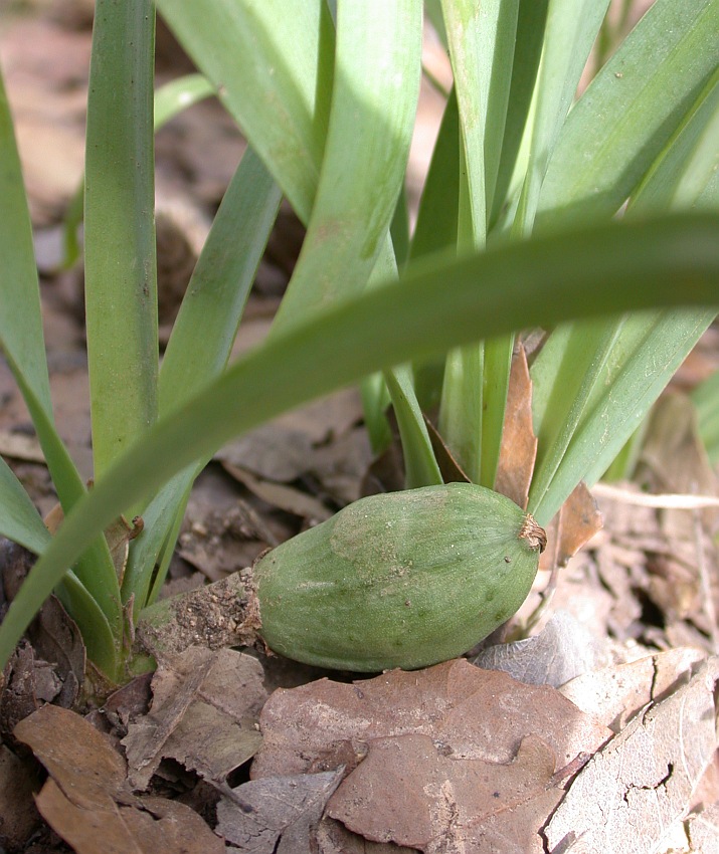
What's the depth of the green seed pod at pixel (398, 580) in this frame?
Answer: 13.2 cm.
Estimate, in the real 3D scene, the distance from the spot at (541, 718) to the green seed pod at pixel (398, 580).
Answer: 2.4 cm.
What is the depth value of the narrow green leaf at pixel (207, 337)?
Answer: 14.7 cm.
How far does the camera sit from the spot at (572, 139)?
Answer: 14.7 cm.
